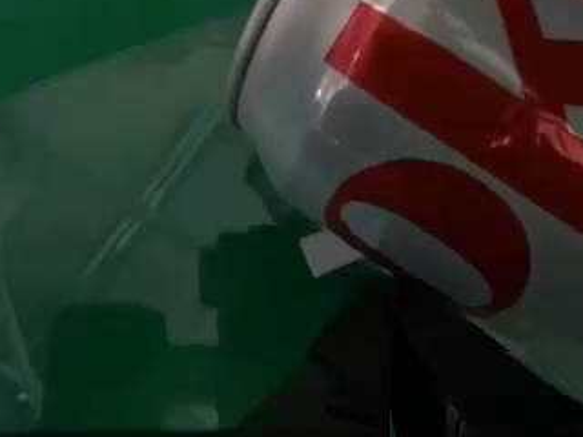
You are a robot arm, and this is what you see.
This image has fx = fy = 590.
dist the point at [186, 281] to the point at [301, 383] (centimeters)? About 8.4 centimeters
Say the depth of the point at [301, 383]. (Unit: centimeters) About 6.8 centimeters
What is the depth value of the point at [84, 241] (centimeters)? About 14.6 centimeters
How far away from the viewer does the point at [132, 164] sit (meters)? About 0.147 meters
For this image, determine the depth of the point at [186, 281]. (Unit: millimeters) About 148 millimeters
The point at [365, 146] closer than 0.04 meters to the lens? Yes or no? No
